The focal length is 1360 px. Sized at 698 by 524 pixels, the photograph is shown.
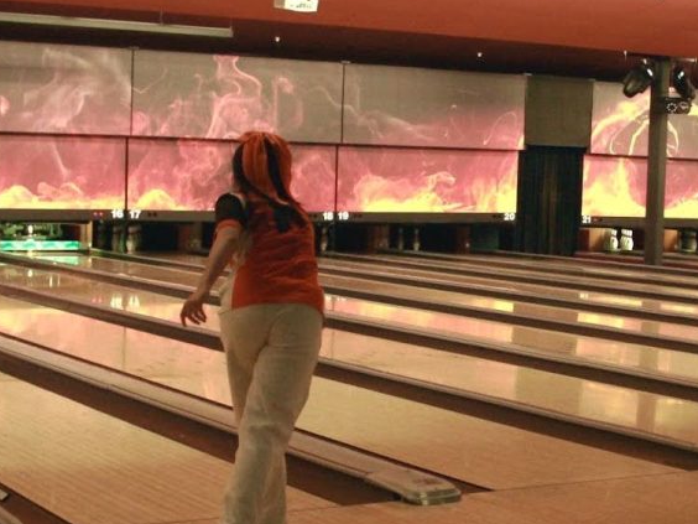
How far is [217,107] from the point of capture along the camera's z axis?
1412cm

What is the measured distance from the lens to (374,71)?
14805 mm

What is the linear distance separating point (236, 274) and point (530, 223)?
42.8ft

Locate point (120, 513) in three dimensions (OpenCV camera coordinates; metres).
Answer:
(-0.60, 0.67, 3.65)

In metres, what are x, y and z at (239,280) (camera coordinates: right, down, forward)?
(-0.26, 0.04, 3.20)

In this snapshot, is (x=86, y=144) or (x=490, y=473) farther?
(x=86, y=144)

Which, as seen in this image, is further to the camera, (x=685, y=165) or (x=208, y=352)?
(x=685, y=165)

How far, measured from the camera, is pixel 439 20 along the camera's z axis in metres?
11.7

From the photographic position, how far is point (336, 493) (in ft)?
13.0

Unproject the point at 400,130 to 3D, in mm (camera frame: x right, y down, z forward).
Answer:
(570, -1452, 15023)

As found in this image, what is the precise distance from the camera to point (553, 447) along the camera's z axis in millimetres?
4696

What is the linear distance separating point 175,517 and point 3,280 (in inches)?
289

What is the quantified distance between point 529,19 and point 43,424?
790 centimetres

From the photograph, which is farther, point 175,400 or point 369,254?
point 369,254

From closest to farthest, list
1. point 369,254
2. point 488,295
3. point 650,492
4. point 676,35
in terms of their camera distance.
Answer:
point 650,492
point 488,295
point 676,35
point 369,254

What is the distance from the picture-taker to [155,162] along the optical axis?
551 inches

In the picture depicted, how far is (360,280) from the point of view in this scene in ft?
38.1

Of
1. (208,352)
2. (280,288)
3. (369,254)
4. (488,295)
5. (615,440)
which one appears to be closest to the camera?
(280,288)

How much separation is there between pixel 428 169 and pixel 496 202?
101 centimetres

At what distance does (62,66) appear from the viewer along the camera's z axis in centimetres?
1344

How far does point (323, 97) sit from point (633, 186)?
4.32 m

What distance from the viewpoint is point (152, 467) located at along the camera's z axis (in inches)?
166

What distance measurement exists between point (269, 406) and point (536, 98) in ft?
42.5
